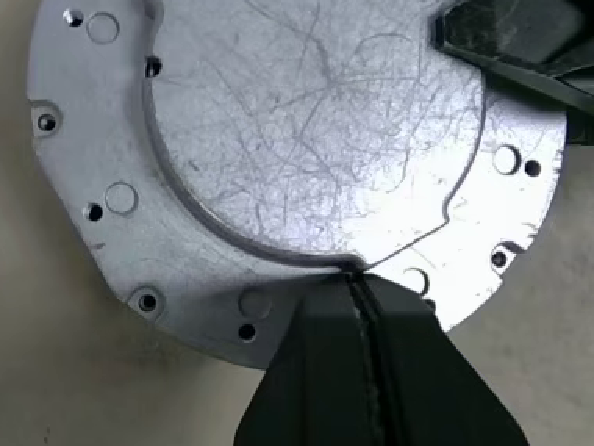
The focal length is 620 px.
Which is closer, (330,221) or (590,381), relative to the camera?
(330,221)

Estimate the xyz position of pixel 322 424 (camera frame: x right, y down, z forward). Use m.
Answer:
(0.003, 0.020, 0.061)

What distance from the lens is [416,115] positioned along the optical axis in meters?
0.104

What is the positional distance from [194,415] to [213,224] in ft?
0.151

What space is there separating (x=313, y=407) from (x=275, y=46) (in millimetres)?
61

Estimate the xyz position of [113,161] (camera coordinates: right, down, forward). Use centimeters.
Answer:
(-3.0, -1.0, 9.9)

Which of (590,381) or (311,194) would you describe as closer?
(311,194)

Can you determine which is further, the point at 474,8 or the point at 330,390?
the point at 474,8

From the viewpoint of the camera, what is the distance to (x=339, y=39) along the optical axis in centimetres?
10.2

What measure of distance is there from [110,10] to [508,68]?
6.7cm

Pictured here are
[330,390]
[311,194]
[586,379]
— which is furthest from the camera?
[586,379]

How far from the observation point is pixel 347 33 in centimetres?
10.3

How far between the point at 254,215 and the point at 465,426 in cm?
4.9

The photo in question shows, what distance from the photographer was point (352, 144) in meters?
0.102

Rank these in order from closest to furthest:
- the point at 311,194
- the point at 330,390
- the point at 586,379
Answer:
the point at 330,390
the point at 311,194
the point at 586,379

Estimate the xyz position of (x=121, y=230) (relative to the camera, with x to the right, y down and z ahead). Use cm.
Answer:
(-2.8, 0.1, 9.8)

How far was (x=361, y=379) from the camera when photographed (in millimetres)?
67

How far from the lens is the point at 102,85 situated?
3.93 inches

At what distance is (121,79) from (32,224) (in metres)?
0.041

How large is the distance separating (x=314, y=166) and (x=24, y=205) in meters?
0.062

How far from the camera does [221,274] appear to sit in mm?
99

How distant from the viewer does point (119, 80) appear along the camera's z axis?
0.100m

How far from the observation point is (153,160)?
3.93 inches
